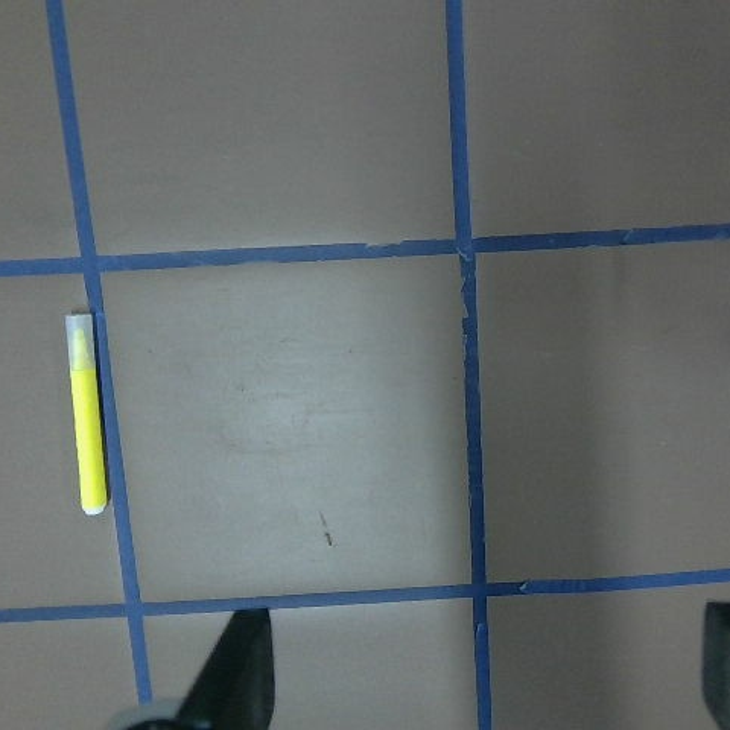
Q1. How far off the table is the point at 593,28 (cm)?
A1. 0.0 cm

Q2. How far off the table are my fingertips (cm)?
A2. 31.3 cm

